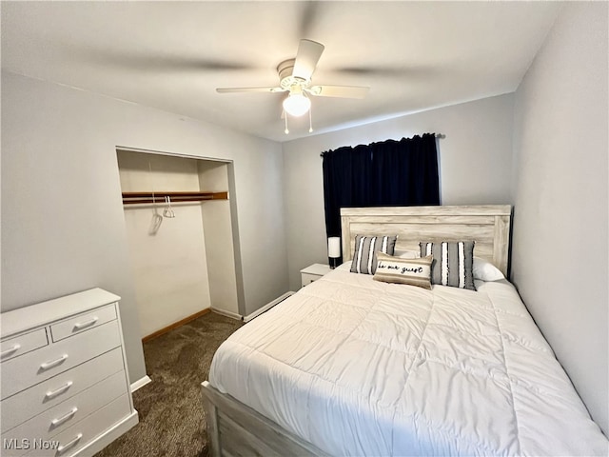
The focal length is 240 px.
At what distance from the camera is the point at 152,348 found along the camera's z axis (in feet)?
8.62

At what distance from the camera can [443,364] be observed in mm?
1147

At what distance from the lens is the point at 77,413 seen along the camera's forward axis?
1.50m

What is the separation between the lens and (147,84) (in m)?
1.73

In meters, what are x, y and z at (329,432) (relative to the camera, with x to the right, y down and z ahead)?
(0.10, 0.84, 1.00)

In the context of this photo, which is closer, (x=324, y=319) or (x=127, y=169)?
(x=324, y=319)

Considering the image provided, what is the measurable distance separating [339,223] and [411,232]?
3.08ft

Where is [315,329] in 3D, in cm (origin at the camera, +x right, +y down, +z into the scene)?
(7, 62, 150)

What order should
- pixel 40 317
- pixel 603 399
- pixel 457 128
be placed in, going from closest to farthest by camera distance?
pixel 603 399
pixel 40 317
pixel 457 128

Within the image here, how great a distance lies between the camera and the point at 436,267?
216cm

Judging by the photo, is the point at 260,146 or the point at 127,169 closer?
the point at 127,169

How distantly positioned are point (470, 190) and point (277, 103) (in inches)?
82.6

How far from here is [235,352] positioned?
52.8 inches

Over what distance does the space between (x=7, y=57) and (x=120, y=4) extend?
35.3 inches

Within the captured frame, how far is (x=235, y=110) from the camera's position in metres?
2.29

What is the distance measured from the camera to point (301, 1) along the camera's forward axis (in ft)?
3.51

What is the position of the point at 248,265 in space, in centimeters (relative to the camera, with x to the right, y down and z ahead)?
(-72, 48, 316)

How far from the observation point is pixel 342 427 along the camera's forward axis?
38.5 inches

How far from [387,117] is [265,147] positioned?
63.0 inches

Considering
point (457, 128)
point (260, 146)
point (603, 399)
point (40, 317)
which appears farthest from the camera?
point (260, 146)

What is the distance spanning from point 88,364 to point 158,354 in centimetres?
109

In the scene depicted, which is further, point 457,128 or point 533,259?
point 457,128

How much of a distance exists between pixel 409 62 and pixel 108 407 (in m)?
3.05
